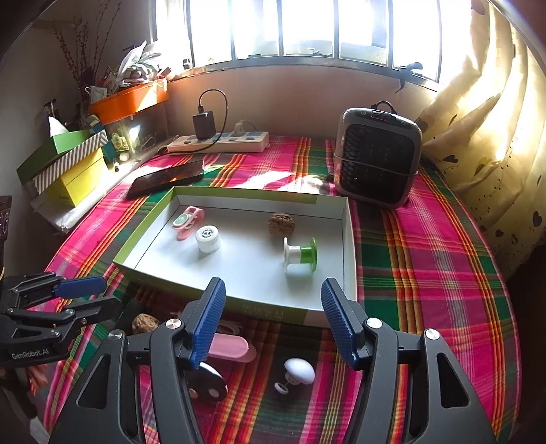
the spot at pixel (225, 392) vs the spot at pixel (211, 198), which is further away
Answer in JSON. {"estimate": "spot at pixel (211, 198)"}
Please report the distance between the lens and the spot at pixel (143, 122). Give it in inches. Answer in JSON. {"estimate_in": 18.9}
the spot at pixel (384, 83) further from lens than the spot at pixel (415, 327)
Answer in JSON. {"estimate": true}
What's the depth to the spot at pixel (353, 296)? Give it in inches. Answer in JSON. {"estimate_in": 6.0}
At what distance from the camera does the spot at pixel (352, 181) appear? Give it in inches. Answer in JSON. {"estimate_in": 10.6}
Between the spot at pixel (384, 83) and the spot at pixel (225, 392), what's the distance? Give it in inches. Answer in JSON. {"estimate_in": 24.1}
